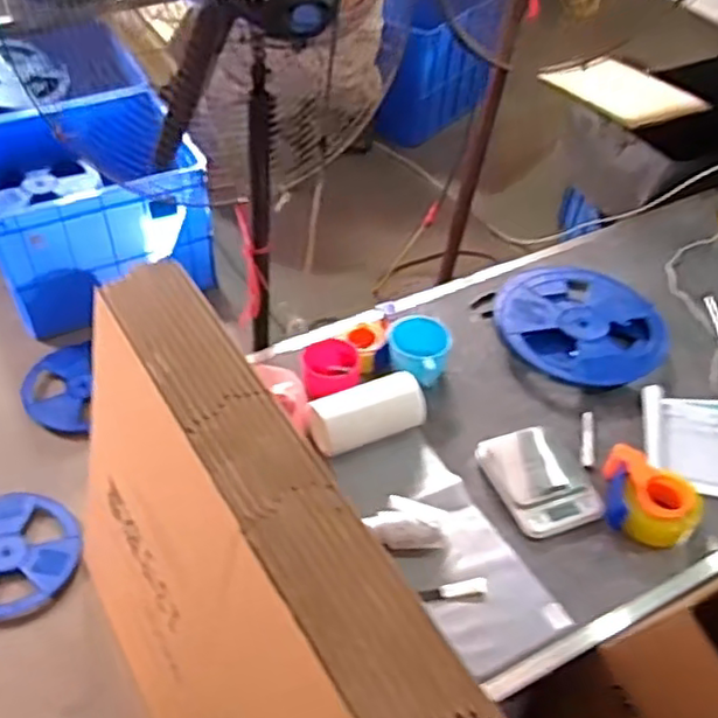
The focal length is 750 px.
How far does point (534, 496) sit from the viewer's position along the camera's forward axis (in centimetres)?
117.8

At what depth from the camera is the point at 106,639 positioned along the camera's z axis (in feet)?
4.675

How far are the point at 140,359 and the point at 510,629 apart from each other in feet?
2.177

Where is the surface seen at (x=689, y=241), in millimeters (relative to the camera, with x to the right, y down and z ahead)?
(692, -233, 1676)

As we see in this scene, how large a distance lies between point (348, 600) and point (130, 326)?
0.556m

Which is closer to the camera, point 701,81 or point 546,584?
point 546,584

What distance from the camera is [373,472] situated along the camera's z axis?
1237mm

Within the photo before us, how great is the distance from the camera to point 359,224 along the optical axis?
2.358 m

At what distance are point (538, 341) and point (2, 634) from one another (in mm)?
1207

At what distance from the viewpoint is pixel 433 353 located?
1346mm

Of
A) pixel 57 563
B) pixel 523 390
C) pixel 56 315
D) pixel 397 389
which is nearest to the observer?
pixel 397 389

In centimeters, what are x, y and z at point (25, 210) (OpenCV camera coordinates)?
(-79.0, -33.8, 182.2)

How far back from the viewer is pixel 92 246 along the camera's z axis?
1885mm

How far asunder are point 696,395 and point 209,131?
1420 mm

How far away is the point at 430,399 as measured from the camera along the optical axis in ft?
4.466

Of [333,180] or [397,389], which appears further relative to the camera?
[333,180]

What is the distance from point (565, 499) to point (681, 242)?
2.525 ft

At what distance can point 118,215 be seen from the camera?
1877mm

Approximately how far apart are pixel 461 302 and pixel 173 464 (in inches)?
28.93

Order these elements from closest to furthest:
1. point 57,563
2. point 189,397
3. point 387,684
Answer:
point 387,684 → point 189,397 → point 57,563

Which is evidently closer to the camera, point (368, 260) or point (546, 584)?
point (546, 584)

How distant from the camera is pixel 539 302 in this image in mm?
1490

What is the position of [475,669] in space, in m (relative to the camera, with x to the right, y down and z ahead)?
(0.157, 0.418, 0.958)
